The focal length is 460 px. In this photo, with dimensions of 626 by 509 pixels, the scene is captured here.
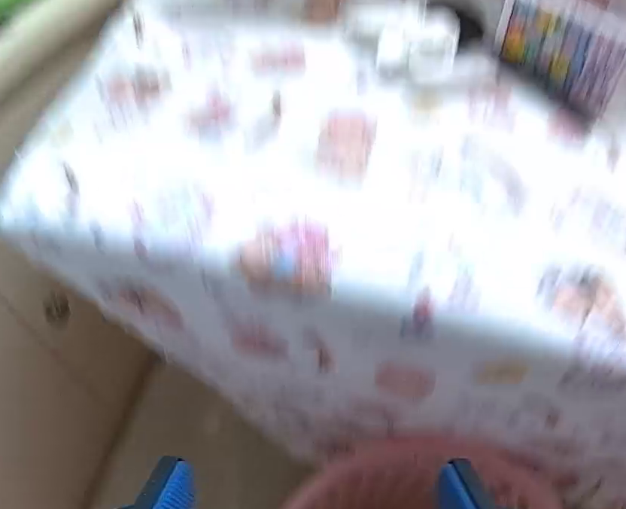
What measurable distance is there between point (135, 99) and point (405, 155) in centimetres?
12.8

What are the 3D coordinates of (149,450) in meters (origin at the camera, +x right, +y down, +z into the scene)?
(-0.199, 0.229, 0.494)

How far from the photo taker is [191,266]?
14.4 centimetres

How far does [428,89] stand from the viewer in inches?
8.16

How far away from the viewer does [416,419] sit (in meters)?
0.222

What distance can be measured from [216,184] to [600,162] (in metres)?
0.175

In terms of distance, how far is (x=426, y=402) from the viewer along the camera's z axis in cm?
19.0

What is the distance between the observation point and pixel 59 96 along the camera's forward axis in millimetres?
293

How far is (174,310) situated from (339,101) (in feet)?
0.377

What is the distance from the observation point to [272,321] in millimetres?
155

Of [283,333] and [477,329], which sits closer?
[477,329]

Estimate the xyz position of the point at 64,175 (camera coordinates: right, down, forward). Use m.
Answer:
(-0.100, -0.036, 0.169)

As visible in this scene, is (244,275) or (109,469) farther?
(109,469)

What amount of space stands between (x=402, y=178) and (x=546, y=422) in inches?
4.70

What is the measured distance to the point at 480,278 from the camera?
0.140 metres

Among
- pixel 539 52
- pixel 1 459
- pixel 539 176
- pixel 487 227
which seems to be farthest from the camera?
pixel 1 459

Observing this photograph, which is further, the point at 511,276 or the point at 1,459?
the point at 1,459

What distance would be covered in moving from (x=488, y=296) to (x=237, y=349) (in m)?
0.107

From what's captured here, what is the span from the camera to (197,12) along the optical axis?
0.798ft

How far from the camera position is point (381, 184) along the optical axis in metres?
0.165

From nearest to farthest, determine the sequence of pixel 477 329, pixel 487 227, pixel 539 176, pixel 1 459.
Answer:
pixel 477 329
pixel 487 227
pixel 539 176
pixel 1 459

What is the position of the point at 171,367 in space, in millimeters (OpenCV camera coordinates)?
(-183, 141, 562)

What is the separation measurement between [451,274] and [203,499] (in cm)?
45.1
